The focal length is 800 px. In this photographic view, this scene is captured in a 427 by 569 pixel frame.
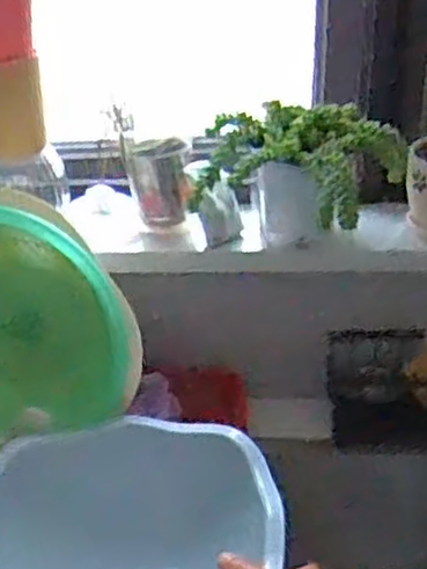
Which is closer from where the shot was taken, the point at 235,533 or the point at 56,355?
the point at 235,533

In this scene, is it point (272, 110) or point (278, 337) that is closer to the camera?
point (272, 110)

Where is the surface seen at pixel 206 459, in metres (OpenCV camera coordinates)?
(-0.006, 0.160, 0.721)

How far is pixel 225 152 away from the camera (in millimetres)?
839

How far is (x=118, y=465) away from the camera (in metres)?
0.732

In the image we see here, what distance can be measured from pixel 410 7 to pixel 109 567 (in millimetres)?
620

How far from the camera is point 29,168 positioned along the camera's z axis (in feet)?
2.920

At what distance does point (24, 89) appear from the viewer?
860 millimetres

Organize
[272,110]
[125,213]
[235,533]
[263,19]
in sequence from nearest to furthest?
[235,533] < [272,110] < [125,213] < [263,19]

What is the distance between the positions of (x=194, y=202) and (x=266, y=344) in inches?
8.97

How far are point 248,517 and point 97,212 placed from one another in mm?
393

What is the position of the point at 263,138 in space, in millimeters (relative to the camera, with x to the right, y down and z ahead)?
(52, -148, 851)

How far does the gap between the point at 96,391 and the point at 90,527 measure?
0.217 m

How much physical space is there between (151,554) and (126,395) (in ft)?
0.527

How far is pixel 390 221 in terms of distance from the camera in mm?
885

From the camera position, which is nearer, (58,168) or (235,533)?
(235,533)

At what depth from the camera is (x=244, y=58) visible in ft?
3.442

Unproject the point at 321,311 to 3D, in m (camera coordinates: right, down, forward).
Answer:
(0.129, 0.033, 0.960)

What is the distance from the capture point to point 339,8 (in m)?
0.906

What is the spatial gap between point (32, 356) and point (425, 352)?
0.444m

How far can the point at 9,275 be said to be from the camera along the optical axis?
2.880 feet

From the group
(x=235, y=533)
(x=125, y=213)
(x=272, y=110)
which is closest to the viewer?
(x=235, y=533)

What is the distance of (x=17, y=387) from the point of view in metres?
0.909
